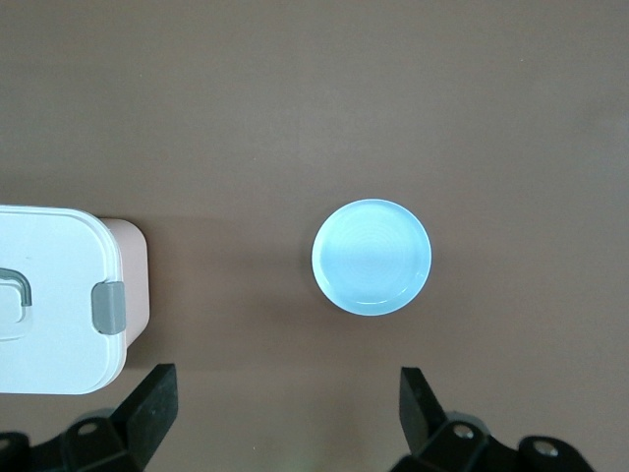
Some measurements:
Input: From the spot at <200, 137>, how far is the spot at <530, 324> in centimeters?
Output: 61.1 centimeters
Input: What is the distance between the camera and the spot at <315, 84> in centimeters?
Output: 57.1 centimeters
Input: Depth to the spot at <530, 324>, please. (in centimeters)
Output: 62.4 centimeters
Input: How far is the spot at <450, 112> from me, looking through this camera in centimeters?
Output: 57.5 centimeters
